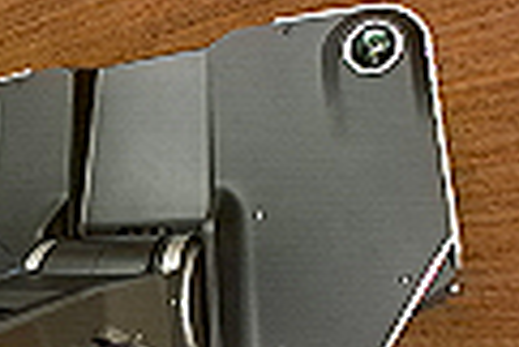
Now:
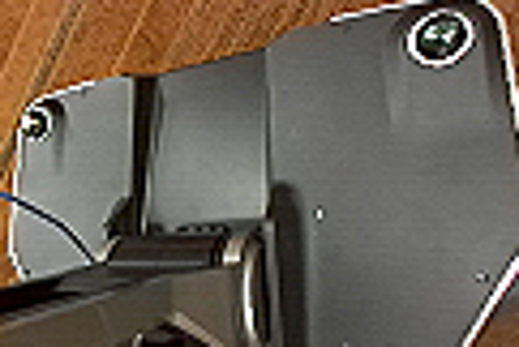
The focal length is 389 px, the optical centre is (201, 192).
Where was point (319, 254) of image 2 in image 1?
[258, 256]
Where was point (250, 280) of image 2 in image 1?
[190, 283]
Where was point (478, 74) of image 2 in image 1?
[405, 85]
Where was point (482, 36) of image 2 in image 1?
[409, 49]
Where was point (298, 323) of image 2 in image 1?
[237, 325]
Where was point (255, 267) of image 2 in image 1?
[195, 269]
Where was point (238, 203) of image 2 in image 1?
[178, 203]
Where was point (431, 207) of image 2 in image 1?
[362, 210]
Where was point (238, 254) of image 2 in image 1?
[177, 258]
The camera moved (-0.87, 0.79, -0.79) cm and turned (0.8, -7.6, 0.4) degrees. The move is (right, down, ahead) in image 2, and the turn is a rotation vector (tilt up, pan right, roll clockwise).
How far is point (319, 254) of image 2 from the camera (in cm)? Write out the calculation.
Match in image 1: (258, 256)
Lens distortion: small
With the camera's turn undone = (258, 256) rotated by (-0.8, 7.6, -0.4) degrees = (313, 263)
Disparity in y = 263 - 254 = 9 px, too small to triangulate
Depth by eye ≈ 39.8 cm
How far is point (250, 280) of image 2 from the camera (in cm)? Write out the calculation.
Match in image 1: (190, 283)
Lens distortion: small
With the camera's turn undone = (190, 283) rotated by (-0.8, 7.6, -0.4) degrees = (242, 289)
Disparity in y = 289 - 280 = 9 px, too small to triangulate
Depth by eye ≈ 34.4 cm
